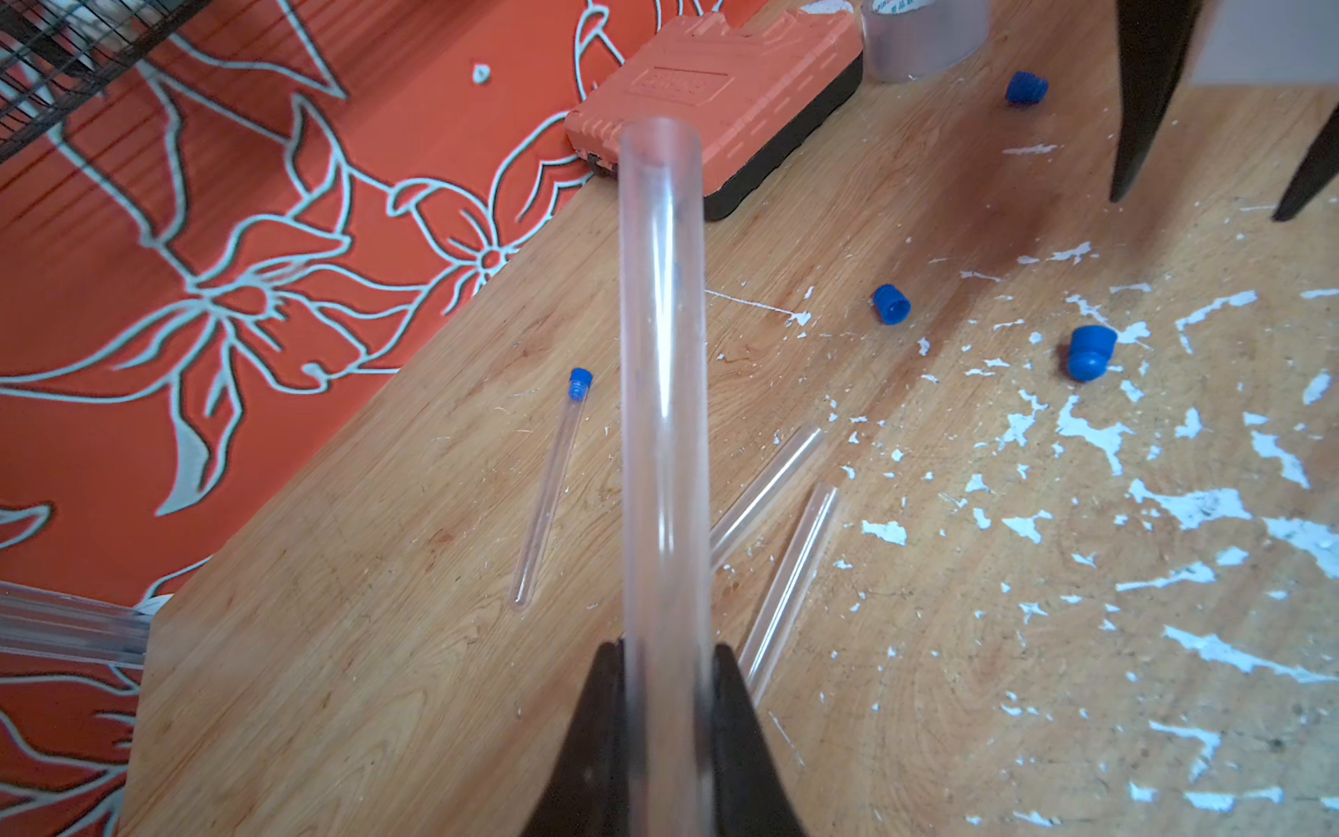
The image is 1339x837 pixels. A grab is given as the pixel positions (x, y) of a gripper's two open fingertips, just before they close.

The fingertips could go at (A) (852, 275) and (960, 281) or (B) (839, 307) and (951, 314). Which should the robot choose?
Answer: B

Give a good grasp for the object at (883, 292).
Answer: [[861, 322], [923, 294]]

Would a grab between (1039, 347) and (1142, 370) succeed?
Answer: Yes

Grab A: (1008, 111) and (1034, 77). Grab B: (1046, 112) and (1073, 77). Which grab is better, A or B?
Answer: A

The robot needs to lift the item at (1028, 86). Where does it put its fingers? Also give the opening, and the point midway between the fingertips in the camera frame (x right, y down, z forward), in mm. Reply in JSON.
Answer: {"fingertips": [[997, 93], [1054, 93]], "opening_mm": 35, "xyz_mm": [237, -198, 320]}

